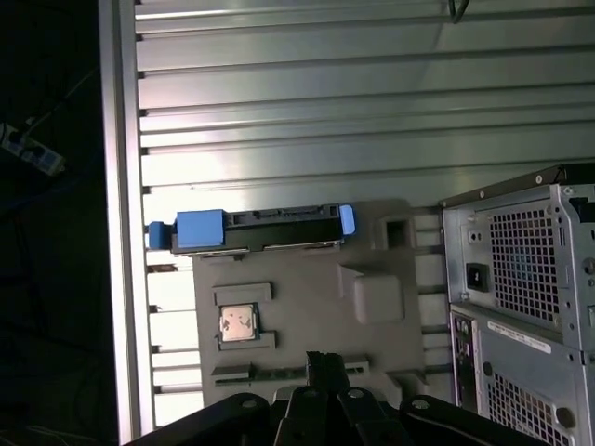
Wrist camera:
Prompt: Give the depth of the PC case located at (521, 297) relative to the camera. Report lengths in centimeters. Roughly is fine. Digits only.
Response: 27

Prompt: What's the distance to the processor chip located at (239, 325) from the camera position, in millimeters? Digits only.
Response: 348

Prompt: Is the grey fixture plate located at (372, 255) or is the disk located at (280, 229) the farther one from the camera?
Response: grey fixture plate

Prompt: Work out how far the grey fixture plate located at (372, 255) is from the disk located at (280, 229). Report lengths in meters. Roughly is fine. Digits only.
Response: 0.17

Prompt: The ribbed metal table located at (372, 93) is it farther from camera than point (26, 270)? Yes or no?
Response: no

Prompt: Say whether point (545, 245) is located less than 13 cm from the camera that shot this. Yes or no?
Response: no

